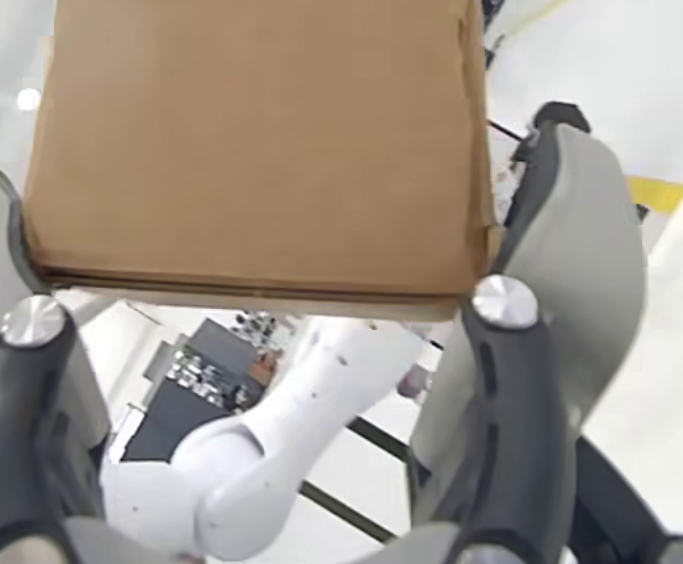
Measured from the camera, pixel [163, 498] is 60.8 cm away.
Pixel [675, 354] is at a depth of 57.9 cm.
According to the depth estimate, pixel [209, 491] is 64.2 cm from the camera.
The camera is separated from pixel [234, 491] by 63.7 cm.
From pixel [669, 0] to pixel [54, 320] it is 295.4 cm.
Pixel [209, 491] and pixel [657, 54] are 242.0 cm apart.
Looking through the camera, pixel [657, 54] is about 234.8 cm away.
